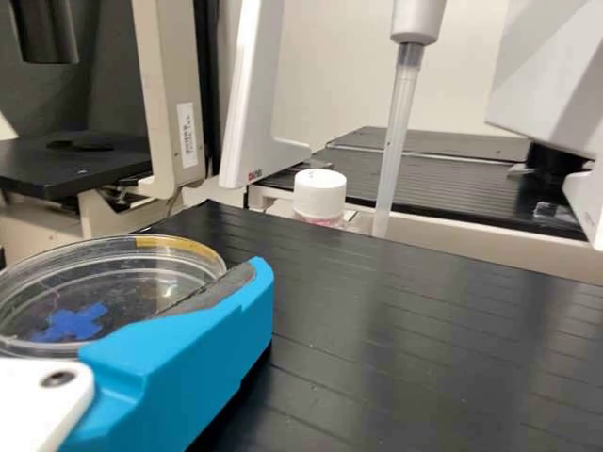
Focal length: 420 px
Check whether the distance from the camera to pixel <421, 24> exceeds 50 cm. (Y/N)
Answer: N.
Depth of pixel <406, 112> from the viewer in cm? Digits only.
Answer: 24.4
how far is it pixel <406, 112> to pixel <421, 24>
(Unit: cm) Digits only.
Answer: 4.5
